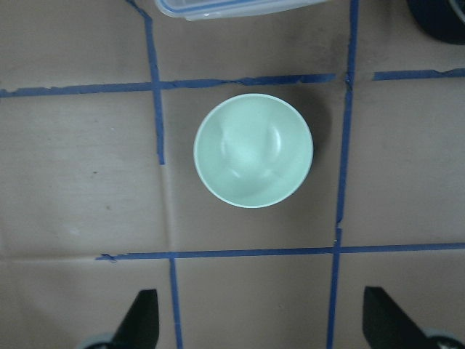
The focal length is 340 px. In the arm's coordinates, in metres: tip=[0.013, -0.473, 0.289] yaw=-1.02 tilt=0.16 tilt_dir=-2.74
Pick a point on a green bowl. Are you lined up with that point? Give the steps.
Green bowl: at (254, 145)
Where the gripper would land: (248, 163)
Offset right in the image ≈ 0.008 m
Offset up in the image ≈ 0.024 m
Image right, in the arm's axes = (cos(yaw), sin(yaw)) = (cos(-1.02), sin(-1.02)) = (0.523, -0.852)
Image up, in the arm's axes = (-sin(yaw), cos(yaw)) = (0.852, 0.523)
Move = offset right · image right + offset up · image up = 0.008 · (0.523, -0.852) + 0.024 · (0.852, 0.523) = (0.025, 0.006) m
New position = tip + move = (0.013, -0.473) + (0.025, 0.006) = (0.038, -0.467) m
Distance to move = √(0.025² + 0.006²) = 0.026 m
Lined up (within 0.02 m)? 0.026 ≥ 0.02, so no
